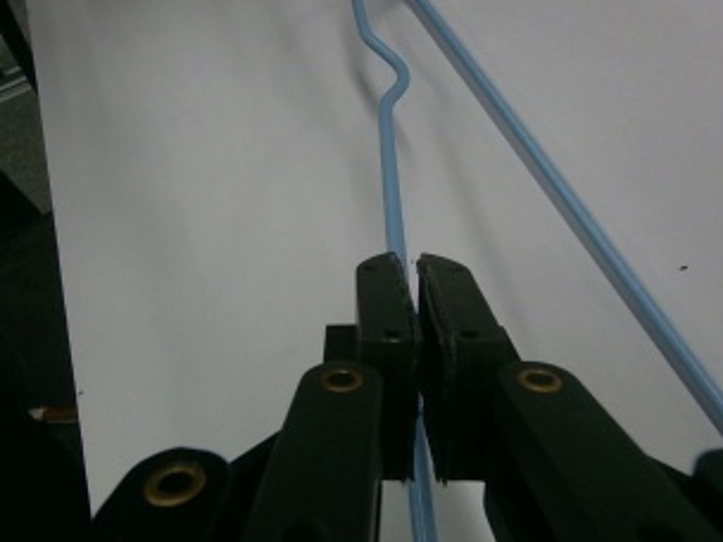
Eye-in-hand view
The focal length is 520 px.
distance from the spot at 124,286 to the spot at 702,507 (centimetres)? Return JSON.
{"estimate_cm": 17.2}
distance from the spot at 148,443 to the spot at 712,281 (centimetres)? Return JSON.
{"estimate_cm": 17.1}
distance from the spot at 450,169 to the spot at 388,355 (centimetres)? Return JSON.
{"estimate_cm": 11.2}
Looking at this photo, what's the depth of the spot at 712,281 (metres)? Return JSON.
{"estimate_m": 0.146}
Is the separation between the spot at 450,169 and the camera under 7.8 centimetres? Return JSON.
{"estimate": false}
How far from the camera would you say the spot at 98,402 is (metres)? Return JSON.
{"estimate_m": 0.163}
